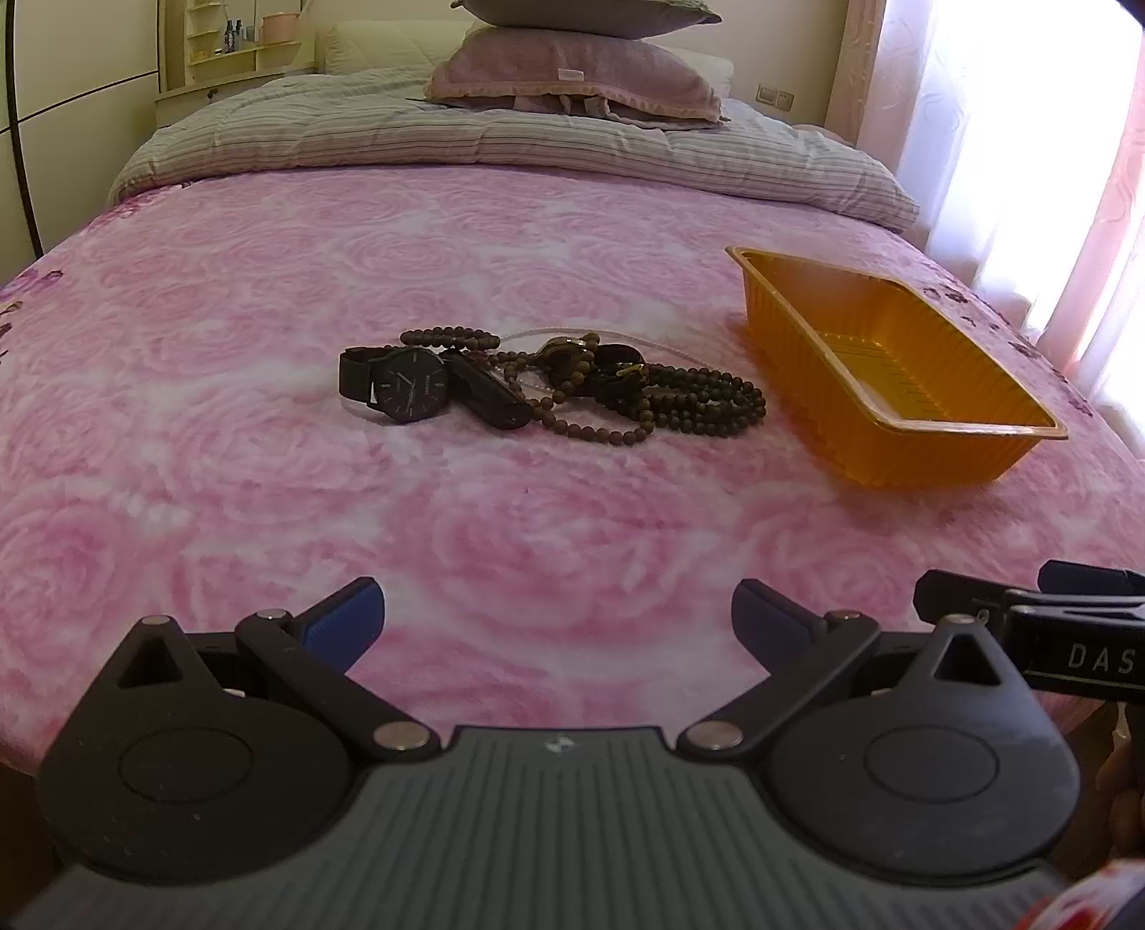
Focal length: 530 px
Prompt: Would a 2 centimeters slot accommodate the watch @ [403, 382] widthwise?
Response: no

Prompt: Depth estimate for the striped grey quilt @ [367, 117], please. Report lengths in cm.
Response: 64.7

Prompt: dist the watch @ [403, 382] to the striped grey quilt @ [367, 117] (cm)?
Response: 63.0

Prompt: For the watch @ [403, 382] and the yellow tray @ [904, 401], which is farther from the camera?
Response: yellow tray

